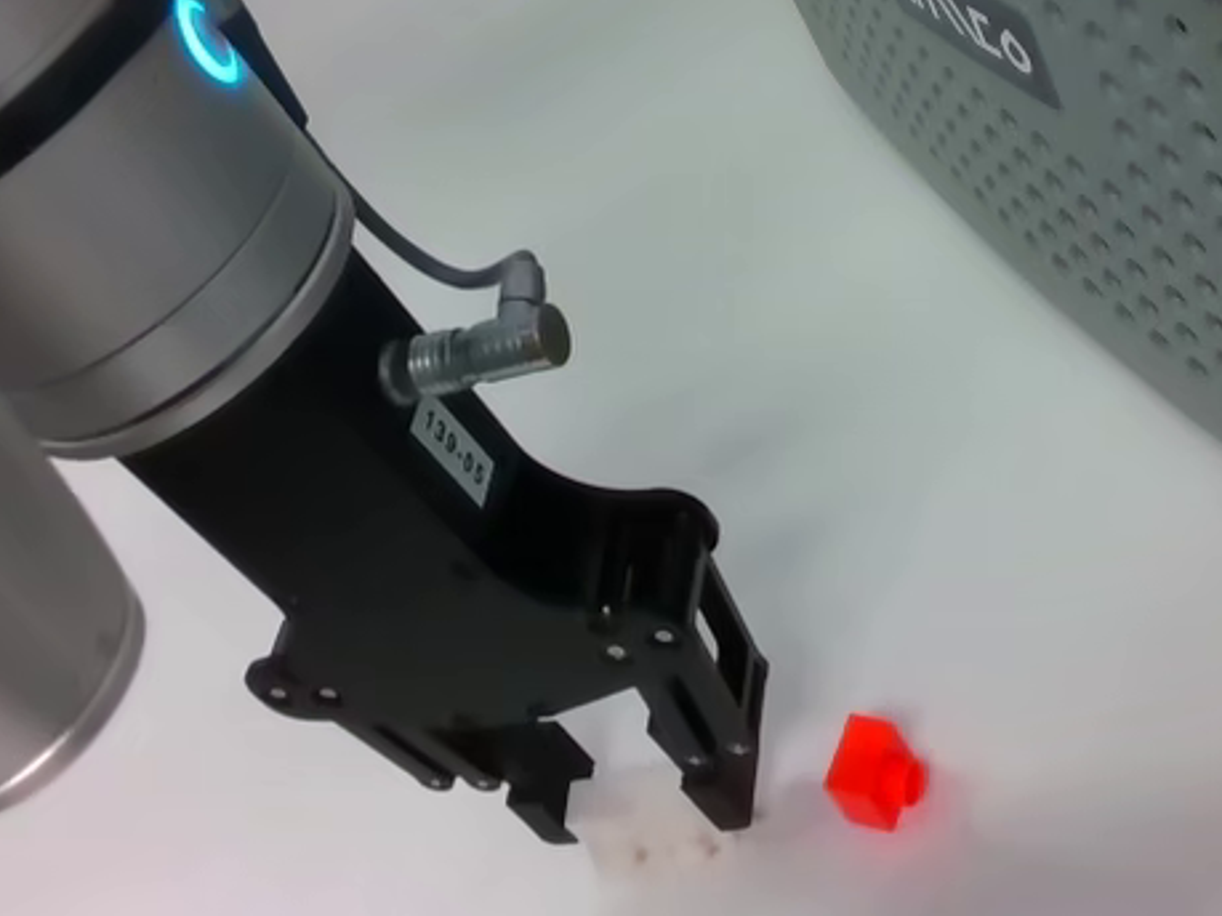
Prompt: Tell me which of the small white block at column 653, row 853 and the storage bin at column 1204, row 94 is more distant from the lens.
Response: The small white block

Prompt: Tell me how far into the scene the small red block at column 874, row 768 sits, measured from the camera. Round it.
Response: ~30 centimeters

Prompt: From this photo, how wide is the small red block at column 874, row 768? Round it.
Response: ~2 centimeters

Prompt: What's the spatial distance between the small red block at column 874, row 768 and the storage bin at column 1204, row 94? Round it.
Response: ~14 centimeters

